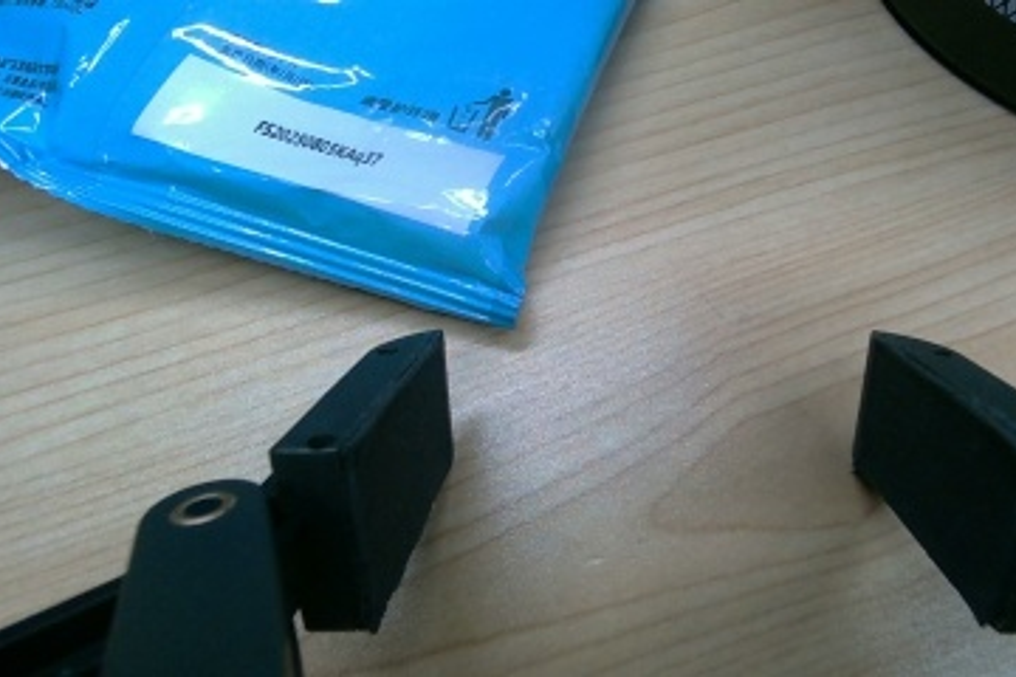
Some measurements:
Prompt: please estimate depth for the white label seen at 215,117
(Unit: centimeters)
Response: 11.7 centimeters.

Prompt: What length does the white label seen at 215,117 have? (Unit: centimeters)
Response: 6.8 centimeters.

